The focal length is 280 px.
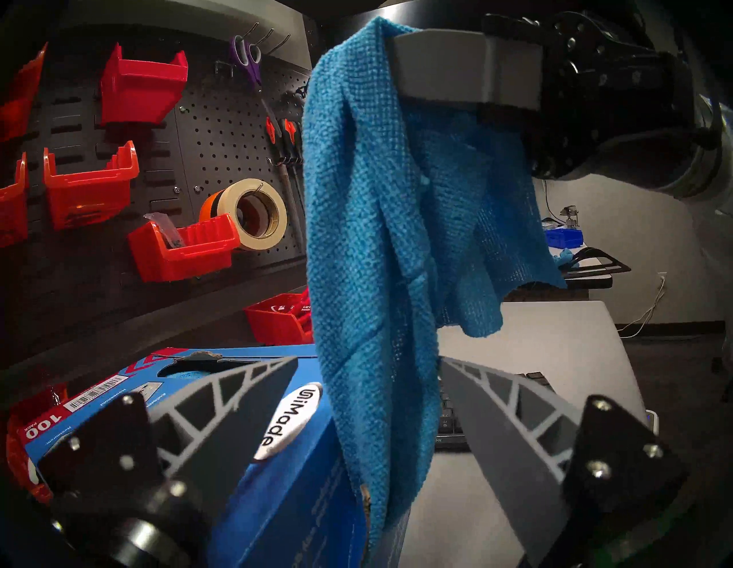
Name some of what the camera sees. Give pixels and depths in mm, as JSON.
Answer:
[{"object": "shop towel", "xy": [370, 237], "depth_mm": 97}, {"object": "box", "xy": [285, 496], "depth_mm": 88}]

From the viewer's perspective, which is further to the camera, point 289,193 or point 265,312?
point 289,193

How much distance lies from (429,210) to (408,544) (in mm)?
270

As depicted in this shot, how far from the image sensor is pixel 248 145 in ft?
1.82

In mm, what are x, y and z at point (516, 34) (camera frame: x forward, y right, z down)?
(78, 53, -88)

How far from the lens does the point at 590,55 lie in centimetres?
7.5

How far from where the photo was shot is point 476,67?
86 mm

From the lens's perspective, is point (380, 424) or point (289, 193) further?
point (289, 193)

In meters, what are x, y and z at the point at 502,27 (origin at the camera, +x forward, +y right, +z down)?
(0.077, 0.047, -0.089)

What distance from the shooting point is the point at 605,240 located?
5.925 ft

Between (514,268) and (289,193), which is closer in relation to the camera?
(514,268)

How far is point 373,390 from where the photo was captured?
0.337ft

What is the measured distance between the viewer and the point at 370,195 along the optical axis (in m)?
0.10

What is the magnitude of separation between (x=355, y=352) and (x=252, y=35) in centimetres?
98.6

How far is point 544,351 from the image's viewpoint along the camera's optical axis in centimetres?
46.3

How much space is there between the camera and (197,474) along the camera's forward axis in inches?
2.42

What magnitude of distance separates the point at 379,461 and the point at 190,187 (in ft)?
1.76

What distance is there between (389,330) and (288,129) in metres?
0.66
